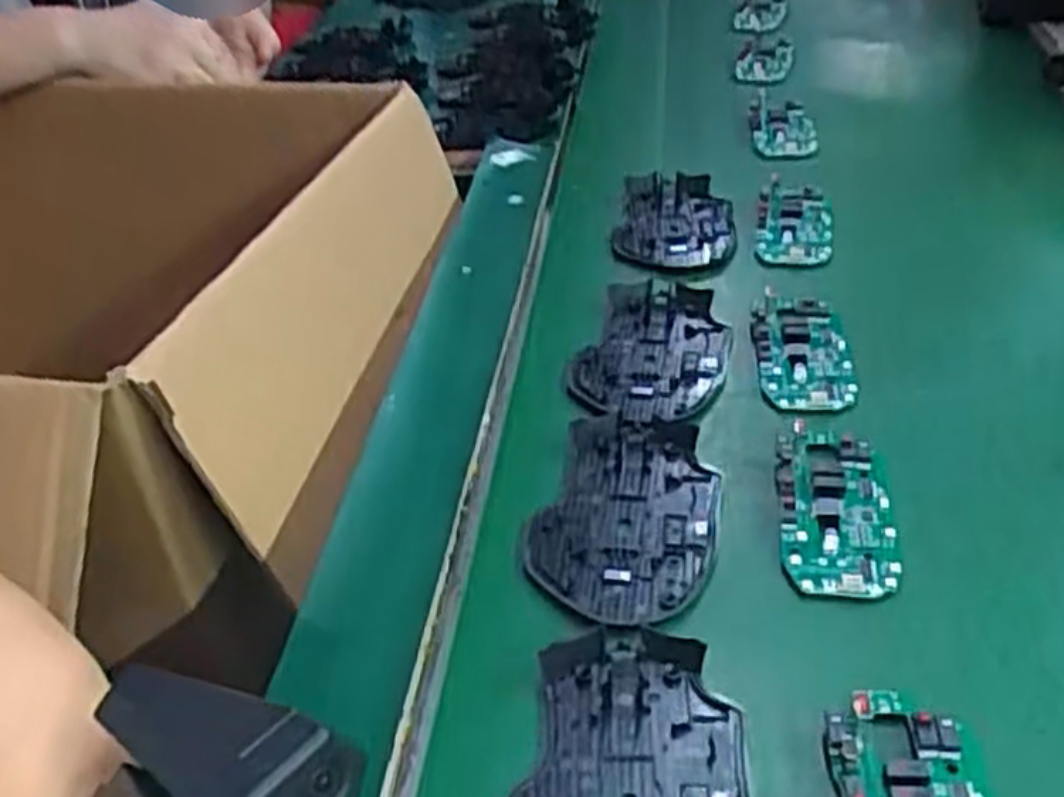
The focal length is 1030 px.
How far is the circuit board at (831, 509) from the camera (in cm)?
42.8
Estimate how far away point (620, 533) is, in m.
0.429
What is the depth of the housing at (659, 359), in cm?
52.6
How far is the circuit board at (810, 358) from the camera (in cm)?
51.7
